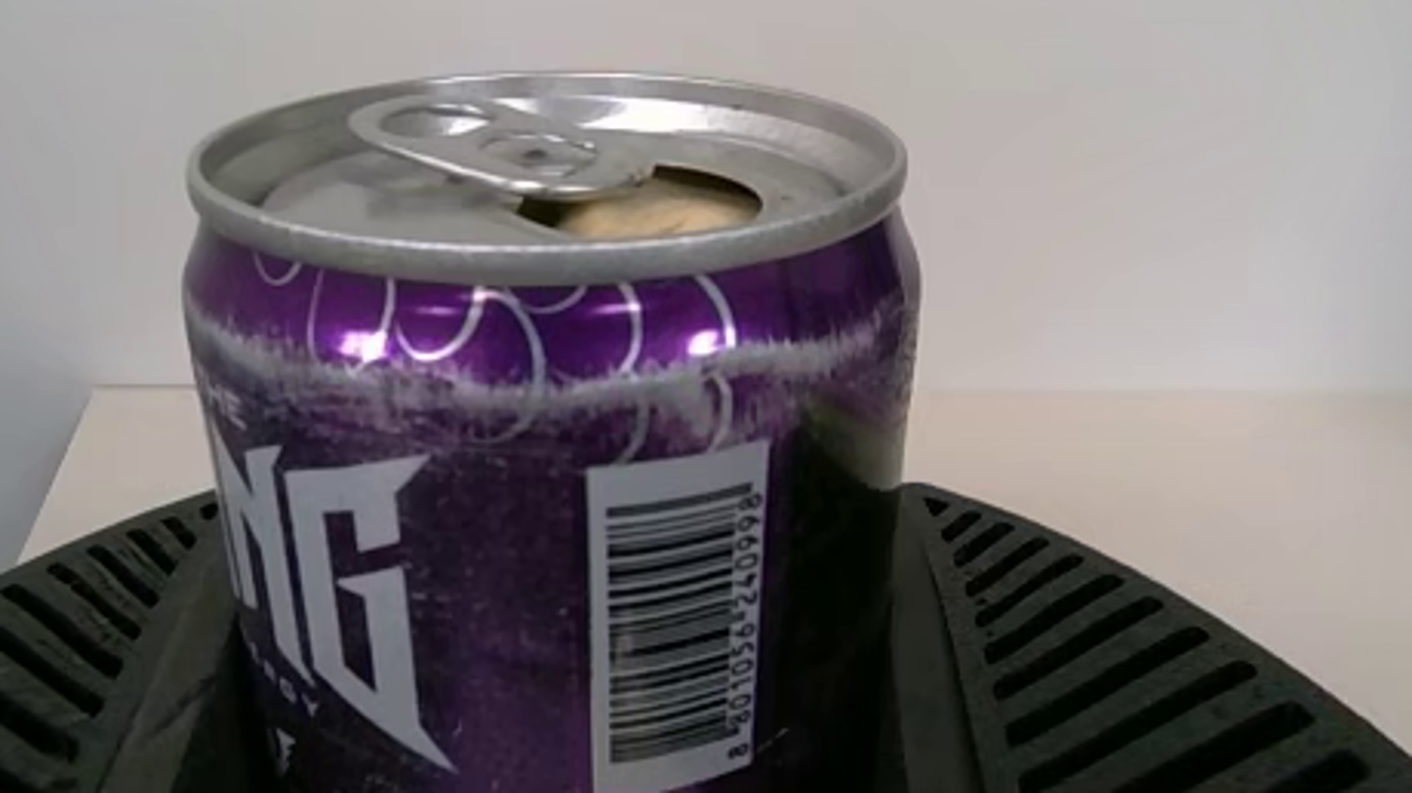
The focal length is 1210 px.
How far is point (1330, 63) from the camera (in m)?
0.339
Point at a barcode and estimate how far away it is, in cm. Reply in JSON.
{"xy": [681, 619], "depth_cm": 8.4}
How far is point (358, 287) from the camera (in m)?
0.076
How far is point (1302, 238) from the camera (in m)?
0.376
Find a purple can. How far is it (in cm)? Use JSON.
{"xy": [506, 419], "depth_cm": 7.5}
